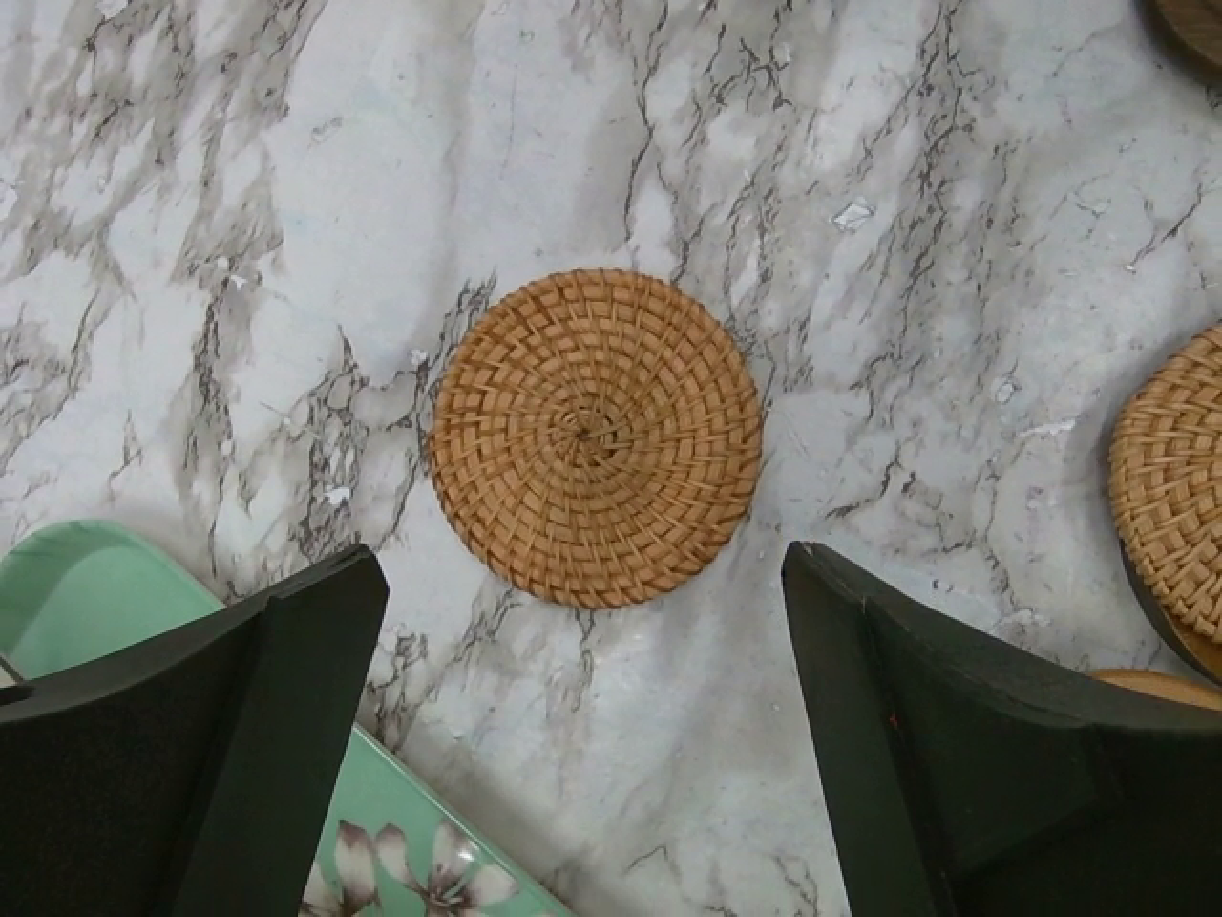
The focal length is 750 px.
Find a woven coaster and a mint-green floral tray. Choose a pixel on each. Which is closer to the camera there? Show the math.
Woven coaster: at (596, 434), depth ≈ 23.6 cm
Mint-green floral tray: at (90, 591), depth ≈ 27.2 cm
Comparison: 23.6 < 27.2
Closer to the camera: woven coaster
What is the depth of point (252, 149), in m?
0.27
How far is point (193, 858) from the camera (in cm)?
8.2
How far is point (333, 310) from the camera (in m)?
0.26
